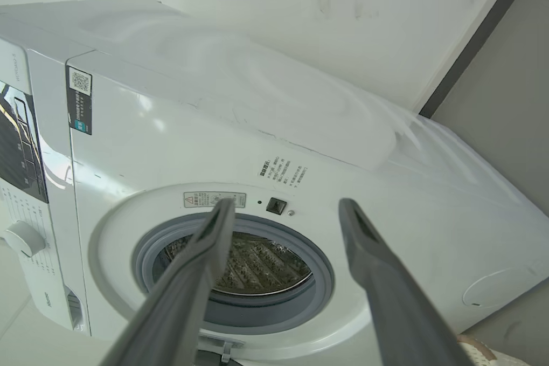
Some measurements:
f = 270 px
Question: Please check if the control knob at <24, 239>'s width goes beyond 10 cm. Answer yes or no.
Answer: No.

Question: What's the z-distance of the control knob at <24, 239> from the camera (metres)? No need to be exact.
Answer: 0.38

